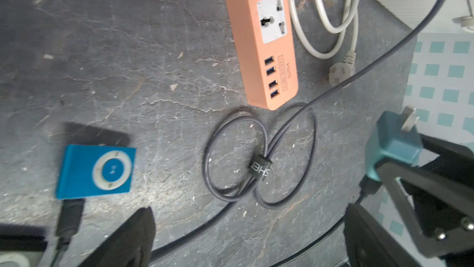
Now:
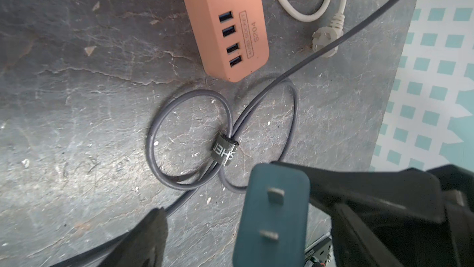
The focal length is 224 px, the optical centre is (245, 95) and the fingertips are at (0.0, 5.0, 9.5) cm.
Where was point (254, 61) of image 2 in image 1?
[287, 93]
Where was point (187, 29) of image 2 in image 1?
[236, 68]
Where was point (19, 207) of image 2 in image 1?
[118, 206]
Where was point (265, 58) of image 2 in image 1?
[295, 91]
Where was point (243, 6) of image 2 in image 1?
[281, 51]
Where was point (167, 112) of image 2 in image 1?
[220, 134]
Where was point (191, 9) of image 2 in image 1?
[241, 54]
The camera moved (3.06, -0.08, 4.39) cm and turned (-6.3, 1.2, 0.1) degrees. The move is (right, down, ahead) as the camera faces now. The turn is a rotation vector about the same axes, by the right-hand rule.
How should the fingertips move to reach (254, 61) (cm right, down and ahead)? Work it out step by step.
Same point in image 1: (287, 93)
Lens distortion: small
Without the rotation = (287, 93) rotated by (6.3, -1.2, -0.1) degrees = (282, 68)
Disparity in x = 282 - 254 = 28 px
Pixels from centre = 282 - 245 = 37 px
Depth = (focal length · move right - pixels from centre · move ahead) / disparity = (224 · 3.06 - 37 · 4.39) / 28 = (685.44 - 162.43) / 28 = 523.01 / 28 = 18.7 cm
Right of the camera = (x - centre x) · depth / focal length = (254 - 245) · 18.7 / 224 = 0.8 cm
Down from the camera = (y - centre y) · depth / focal length = (61 - 95) · 18.7 / 224 = -2.8 cm
From the fingertips = (right, down, depth) - fingertips = (0.8, -2.8, 18.7) - (0.0, 5.0, 9.5) = (0.8, -7.8, 9.2) cm
If I closed now, would that point be between the fingertips? no
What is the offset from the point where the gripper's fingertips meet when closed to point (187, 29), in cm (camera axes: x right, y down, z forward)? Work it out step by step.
Same point in image 1: (236, 68)
Lens distortion: small
Without the rotation = (236, 68) rotated by (6.3, -1.2, -0.1) degrees = (231, 43)
Disparity in x = 231 - 187 = 44 px
Pixels from centre = 231 - 245 = -14 px
Depth = (focal length · move right - pixels from centre · move ahead) / disparity = (224 · 3.06 - (-14) · 4.39) / 44 = (685.44 - (-61.46)) / 44 = 746.9 / 44 = 17.0 cm
Right of the camera ≈ -4.4 cm
Down from the camera ≈ -4.7 cm
From the fingertips = (right, down, depth) - fingertips = (-4.4, -4.7, 17.0) - (0.0, 5.0, 9.5) = (-4.4, -9.7, 7.5) cm
If I closed now, would that point be between the fingertips? no
